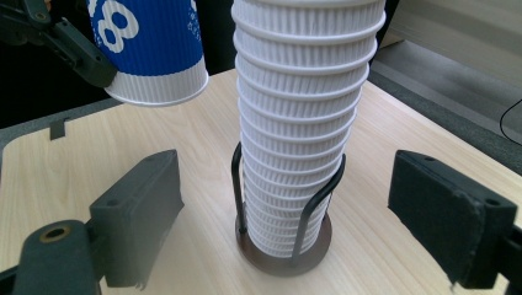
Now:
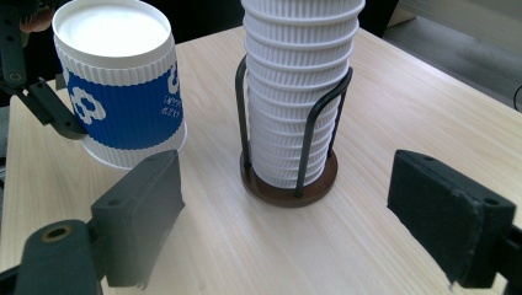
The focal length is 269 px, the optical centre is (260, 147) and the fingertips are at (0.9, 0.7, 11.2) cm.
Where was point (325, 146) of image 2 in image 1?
[321, 213]
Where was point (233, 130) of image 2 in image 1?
[228, 188]
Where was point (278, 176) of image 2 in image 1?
[274, 244]
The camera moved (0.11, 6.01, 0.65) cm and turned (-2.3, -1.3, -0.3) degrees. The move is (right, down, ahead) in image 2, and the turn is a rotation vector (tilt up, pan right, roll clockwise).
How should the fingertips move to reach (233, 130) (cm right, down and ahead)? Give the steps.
In image 1: (228, 188)
Lens distortion: small
Corrected for the turn = (228, 188) rotated by (2.3, 1.3, 0.3) degrees = (234, 177)
Shift in y = 177 - 130 = 47 px
Pixels from centre = 177 - 147 = 30 px
Depth = (focal length × move down - pixels from centre × move ahead) / shift = (269 × 6.01 - 30 × 0.65) / 47 = (1616.69 - 19.5) / 47 = 1597.19 / 47 = 34.0 cm
Right of the camera = (x - centre x) × depth / focal length = (233 - 260) × 34.0 / 269 = -3.4 cm
Down from the camera = (y - centre y) × depth / focal length = (130 - 147) × 34.0 / 269 = -2.1 cm
From the fingertips = (right, down, depth) - fingertips = (-3.4, -2.1, 34.0) - (0.9, 0.7, 11.2) = (-4.3, -2.8, 22.8) cm
Would closing now pinch that exact spot? no
